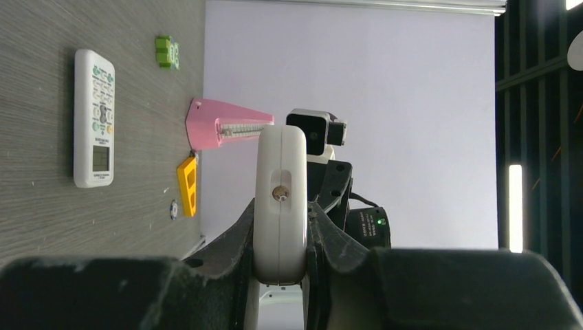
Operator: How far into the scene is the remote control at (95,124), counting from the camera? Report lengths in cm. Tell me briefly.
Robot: The camera is 28.5 cm from the remote control at (95,124).
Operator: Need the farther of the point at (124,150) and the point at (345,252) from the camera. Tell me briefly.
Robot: The point at (124,150) is deeper.
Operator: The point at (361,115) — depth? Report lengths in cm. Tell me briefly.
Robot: 91.2 cm or so.
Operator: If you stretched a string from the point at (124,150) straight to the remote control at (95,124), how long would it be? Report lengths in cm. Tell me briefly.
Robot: I'd say 11.0 cm.
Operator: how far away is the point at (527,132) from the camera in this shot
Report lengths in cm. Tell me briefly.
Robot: Approximately 219.0 cm.
